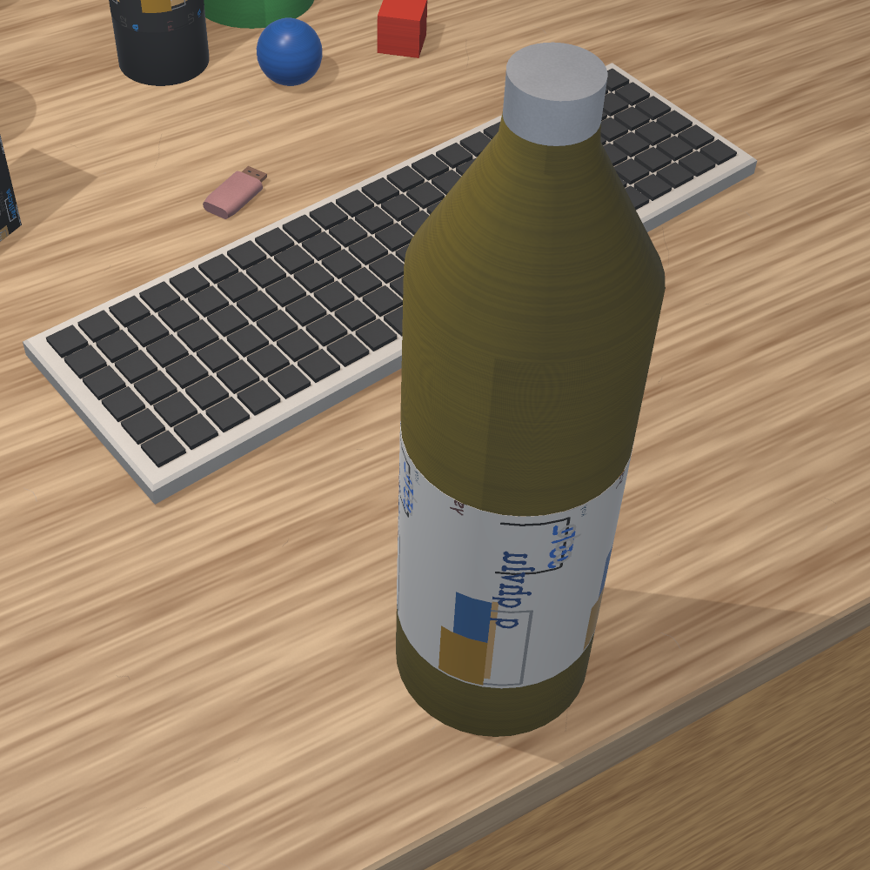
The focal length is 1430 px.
[INFO] larger camera distance the bottle at (x=519, y=405) or the keyboard at (x=317, y=300): The keyboard.
[INFO] greater camera distance (the ball at (x=289, y=51), the spot at pixel (x=465, y=659)): The ball at (x=289, y=51).
[INFO] the plug at (x=235, y=192) distance from lens: 85.4 centimetres.
[INFO] the spot at pixel (x=806, y=594) distance from lens: 68.2 centimetres.
